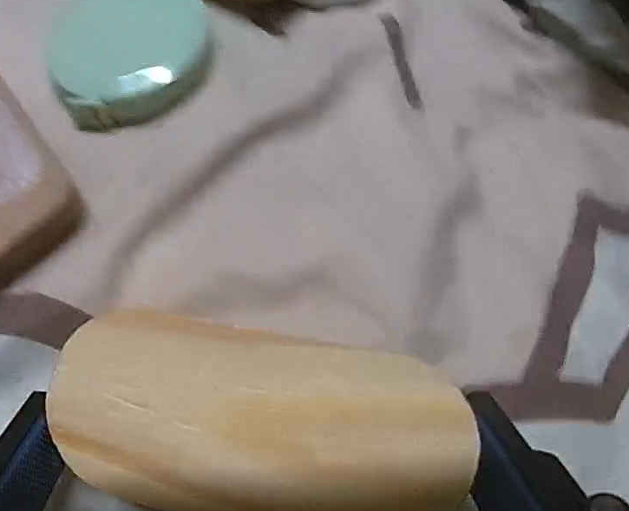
> Nearer to camera: the wooden block near 261,429, or point 23,136?
The wooden block near 261,429
> Quick one: depth of point 468,366?
5.3 inches
> How far off is the wooden block near 261,429 from point 268,474?
0.3 inches
> Could you tell me how far apart point 412,321 and point 468,366 really are?
0.8 inches
> How far is point 229,492 from point 23,136?
3.9 inches
> How far off is point 371,334 from whoever took this picture?
5.3 inches
> depth of point 229,492
3.4 inches
> Q: distance between point 371,334 and point 600,500?
2.9 inches
